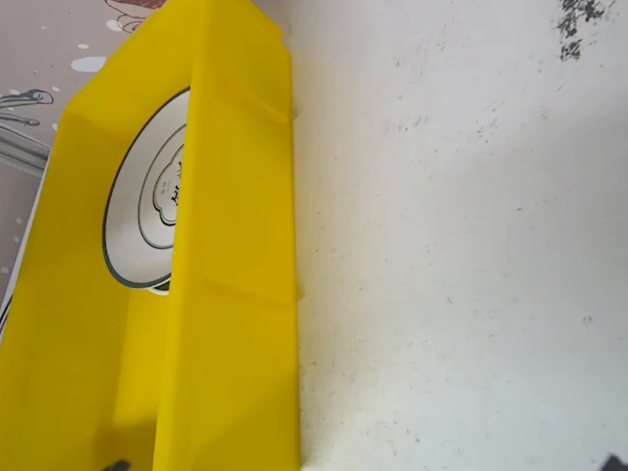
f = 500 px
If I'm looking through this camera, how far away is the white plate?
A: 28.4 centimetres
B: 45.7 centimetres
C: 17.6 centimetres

B: 45.7 centimetres

